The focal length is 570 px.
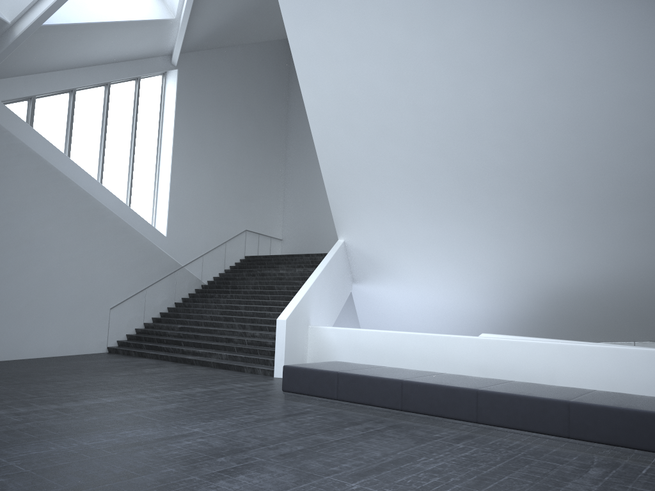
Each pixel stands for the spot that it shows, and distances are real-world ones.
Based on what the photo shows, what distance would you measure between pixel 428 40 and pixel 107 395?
8557 mm

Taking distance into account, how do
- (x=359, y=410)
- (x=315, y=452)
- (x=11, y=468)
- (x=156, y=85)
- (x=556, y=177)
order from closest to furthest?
(x=11, y=468) < (x=315, y=452) < (x=359, y=410) < (x=556, y=177) < (x=156, y=85)

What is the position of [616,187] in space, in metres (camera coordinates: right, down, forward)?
(5.46, -1.09, 10.70)

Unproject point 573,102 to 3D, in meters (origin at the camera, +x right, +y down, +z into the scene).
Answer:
(4.32, -2.51, 9.97)

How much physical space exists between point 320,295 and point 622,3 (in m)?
9.71

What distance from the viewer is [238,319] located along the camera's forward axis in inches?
646

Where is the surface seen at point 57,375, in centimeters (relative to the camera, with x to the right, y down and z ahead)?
(-539, 259, 1131)

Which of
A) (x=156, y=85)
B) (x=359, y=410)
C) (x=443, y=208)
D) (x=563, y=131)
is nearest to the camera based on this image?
(x=359, y=410)

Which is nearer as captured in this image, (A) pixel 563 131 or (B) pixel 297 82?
(A) pixel 563 131

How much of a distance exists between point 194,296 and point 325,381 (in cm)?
1200

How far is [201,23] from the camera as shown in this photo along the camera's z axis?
18.3m

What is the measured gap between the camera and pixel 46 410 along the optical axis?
7.85 meters

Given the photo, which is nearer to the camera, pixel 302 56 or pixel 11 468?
pixel 11 468

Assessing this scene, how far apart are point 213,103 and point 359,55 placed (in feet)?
35.8

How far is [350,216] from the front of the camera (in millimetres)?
16933

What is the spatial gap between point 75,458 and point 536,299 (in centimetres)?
1193

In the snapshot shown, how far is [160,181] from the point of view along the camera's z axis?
19.4 m

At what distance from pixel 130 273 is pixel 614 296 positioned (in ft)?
43.9

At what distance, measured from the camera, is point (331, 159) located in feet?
50.7

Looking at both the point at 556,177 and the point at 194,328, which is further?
the point at 194,328

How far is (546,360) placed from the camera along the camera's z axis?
10.6 meters

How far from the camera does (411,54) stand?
1128 cm

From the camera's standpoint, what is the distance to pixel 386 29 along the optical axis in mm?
11210
